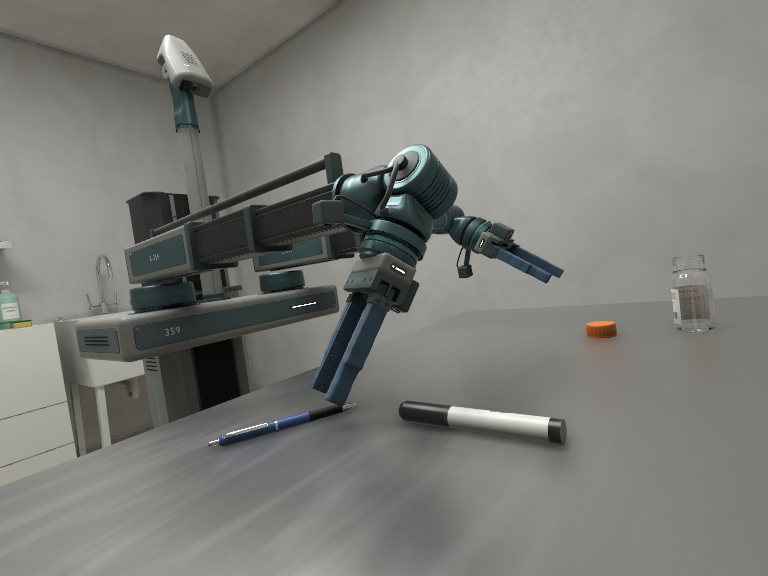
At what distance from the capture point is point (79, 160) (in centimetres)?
244.1

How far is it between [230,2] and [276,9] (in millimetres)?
255

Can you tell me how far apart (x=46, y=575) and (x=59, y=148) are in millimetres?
2958

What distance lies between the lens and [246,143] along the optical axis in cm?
300.0

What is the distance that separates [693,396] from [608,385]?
6.5 cm

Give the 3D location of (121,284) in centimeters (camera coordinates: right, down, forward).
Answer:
(-170.6, -2.3, 256.6)

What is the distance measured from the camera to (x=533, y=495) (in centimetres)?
22.0

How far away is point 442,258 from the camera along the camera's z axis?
6.945ft

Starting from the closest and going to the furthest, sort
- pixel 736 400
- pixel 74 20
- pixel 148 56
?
1. pixel 736 400
2. pixel 74 20
3. pixel 148 56

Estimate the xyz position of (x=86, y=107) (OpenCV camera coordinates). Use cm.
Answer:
(-187.9, -114.0, 249.4)

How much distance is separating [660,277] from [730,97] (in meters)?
0.657

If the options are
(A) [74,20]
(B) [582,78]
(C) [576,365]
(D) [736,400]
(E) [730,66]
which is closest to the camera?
(D) [736,400]

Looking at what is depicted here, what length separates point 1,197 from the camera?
214.5cm

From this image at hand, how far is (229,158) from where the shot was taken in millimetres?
3150

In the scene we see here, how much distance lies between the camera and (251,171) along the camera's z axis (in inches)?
118.23

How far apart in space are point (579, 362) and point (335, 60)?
248.6 centimetres

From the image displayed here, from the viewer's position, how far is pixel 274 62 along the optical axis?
2.715 meters

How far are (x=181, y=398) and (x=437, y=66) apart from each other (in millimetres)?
1894

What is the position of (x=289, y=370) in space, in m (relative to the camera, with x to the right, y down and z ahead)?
(-0.720, 0.628, 3.007)

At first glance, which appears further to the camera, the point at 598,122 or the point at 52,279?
the point at 52,279

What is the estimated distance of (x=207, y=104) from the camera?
124.08 inches

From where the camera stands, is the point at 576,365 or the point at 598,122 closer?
the point at 576,365
